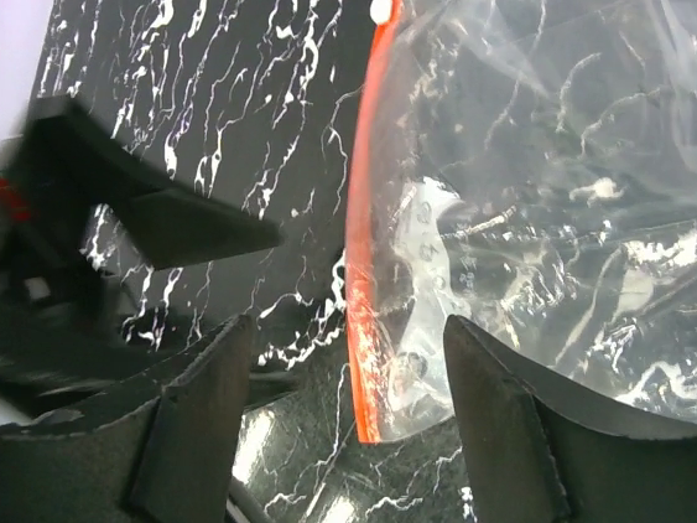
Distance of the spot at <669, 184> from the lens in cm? approximately 20.8cm
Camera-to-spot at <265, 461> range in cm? approximately 34.3cm
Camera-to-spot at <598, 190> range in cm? approximately 22.5cm
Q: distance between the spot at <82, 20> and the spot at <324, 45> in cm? approximately 36.5cm
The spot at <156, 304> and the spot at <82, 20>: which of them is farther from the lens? the spot at <82, 20>
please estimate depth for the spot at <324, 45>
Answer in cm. approximately 32.6cm
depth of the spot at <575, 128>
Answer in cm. approximately 23.2cm
